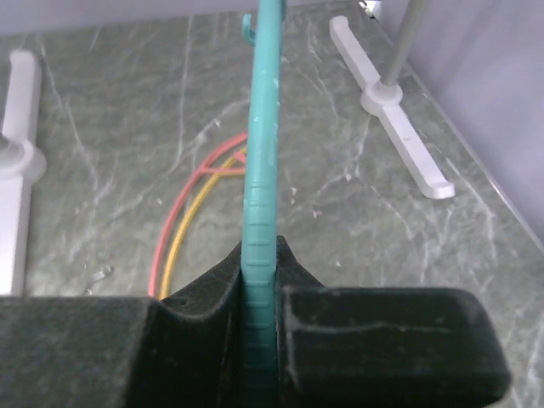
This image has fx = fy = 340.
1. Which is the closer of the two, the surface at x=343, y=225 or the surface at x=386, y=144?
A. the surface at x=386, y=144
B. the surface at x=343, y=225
B
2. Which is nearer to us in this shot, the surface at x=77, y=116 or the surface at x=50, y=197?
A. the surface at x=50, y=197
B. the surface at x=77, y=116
A
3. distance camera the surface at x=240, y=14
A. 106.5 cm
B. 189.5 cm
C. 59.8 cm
C
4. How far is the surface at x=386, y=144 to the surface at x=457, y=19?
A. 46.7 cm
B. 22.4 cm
B
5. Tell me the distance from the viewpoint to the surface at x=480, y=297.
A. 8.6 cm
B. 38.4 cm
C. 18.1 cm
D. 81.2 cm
B
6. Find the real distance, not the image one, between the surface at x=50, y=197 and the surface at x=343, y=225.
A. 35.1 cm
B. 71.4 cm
A
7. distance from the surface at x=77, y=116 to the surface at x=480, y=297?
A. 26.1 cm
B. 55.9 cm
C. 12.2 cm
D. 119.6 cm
B
